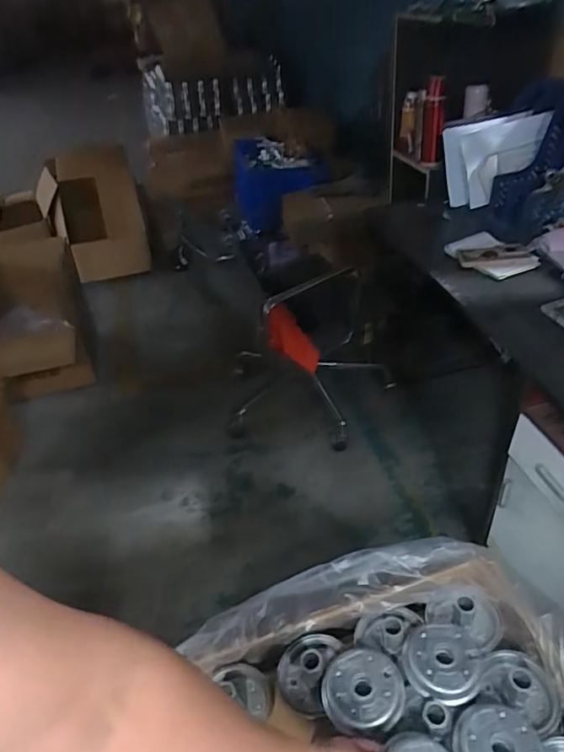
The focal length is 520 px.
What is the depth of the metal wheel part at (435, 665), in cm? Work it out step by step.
Endpoints: (400, 664), (482, 664)
Physical size ~ 9.7 cm
Size in pixels = 482 - 400 = 82 px
Distance from the camera = focal length * physical size / size in pixels = 520 * 9.7 / 82 = 61.5 cm
